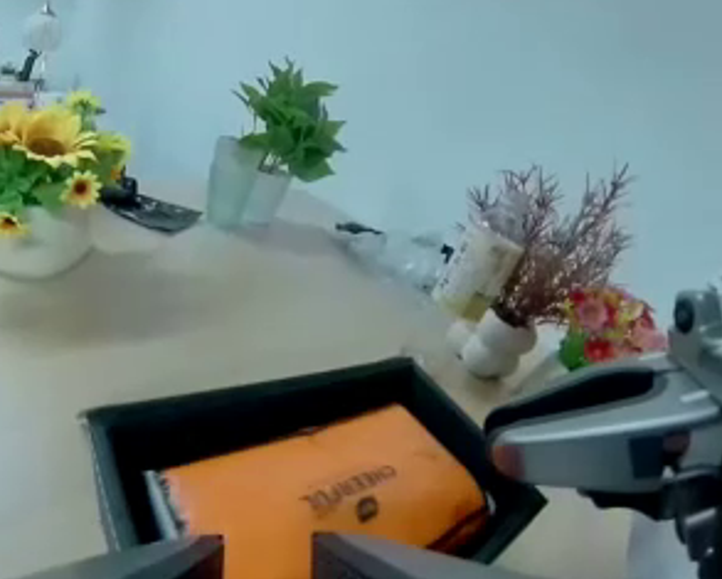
- Is the spot at pixel (301, 358) nearer the camera than the spot at pixel (425, 336) is? Write 1 for yes and 0 for no.
- 1
- Range to the spot at pixel (144, 129)?
- 197.6 cm.
- Does the spot at pixel (173, 52) lie farther from the camera than the spot at pixel (402, 274)? Write 1 for yes and 0 for no.
- 1
- Give me the depth of the spot at pixel (3, 141).
- 22.7 cm.
- Please estimate how far the spot at pixel (144, 129) lies from the spot at pixel (402, 274).
- 209.5 cm.
- In three-dimensional space, how far apart are the spot at pixel (173, 52) and the spot at pixel (425, 336)?
- 205.9 cm.
- Find the distance between the spot at pixel (301, 358) and the spot at pixel (92, 326).
- 20.7 cm.
